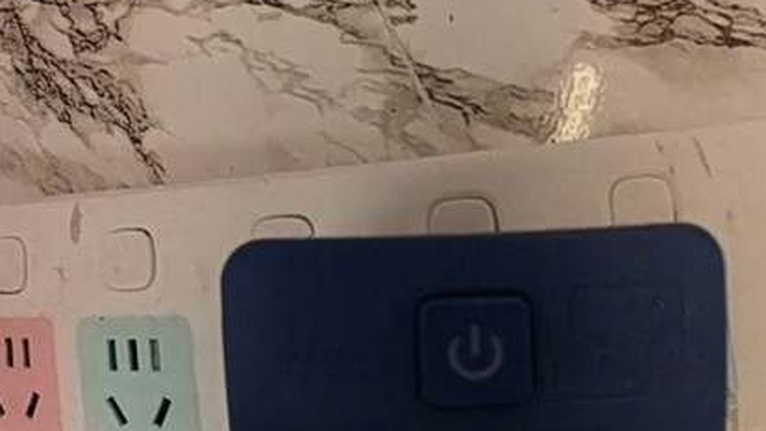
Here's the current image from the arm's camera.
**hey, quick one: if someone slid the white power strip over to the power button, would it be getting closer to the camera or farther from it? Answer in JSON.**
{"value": "closer"}

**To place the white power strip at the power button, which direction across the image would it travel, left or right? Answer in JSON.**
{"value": "right"}

